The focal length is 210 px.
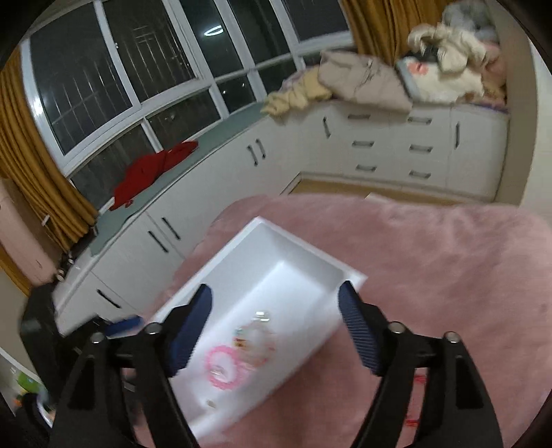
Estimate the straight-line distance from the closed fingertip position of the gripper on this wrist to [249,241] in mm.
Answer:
188

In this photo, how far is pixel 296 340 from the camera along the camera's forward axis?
27.1 cm

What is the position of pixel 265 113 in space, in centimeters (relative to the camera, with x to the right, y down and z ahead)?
(-6.7, -75.2, 123.1)

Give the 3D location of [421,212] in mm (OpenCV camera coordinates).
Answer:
(256, -29, 310)

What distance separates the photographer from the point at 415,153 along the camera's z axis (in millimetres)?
957

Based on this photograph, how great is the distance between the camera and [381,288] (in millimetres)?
265

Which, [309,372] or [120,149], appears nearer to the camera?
[309,372]

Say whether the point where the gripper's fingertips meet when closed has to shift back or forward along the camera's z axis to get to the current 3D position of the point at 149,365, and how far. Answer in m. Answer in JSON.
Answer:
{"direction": "back", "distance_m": 0.077}

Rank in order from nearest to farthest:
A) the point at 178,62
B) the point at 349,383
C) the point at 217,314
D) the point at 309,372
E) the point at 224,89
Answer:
the point at 349,383, the point at 309,372, the point at 217,314, the point at 178,62, the point at 224,89

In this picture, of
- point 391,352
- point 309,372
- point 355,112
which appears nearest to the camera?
point 391,352

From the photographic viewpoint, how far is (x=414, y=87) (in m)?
0.679

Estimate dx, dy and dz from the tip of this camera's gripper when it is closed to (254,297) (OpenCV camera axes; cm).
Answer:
(-3.8, 8.0, 21.7)

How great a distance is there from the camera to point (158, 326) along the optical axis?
0.240 feet

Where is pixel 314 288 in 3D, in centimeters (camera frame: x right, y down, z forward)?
(6.0, 9.3, 31.8)

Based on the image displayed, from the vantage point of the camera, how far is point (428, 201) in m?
1.056

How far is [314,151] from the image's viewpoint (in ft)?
4.500

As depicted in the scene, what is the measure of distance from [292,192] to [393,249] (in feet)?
4.249

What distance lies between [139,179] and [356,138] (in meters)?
1.251

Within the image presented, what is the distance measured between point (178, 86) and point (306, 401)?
72.49 inches

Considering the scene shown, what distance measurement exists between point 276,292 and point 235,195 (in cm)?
88.2

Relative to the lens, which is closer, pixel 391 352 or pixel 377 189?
pixel 391 352

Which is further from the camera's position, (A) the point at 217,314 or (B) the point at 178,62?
(B) the point at 178,62

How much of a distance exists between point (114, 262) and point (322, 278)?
0.817 meters

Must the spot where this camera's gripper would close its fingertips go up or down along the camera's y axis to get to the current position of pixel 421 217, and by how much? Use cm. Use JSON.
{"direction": "up", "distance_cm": 5.6}

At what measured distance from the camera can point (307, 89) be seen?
3.347ft

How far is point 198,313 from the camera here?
9.4cm

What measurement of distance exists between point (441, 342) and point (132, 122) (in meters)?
1.616
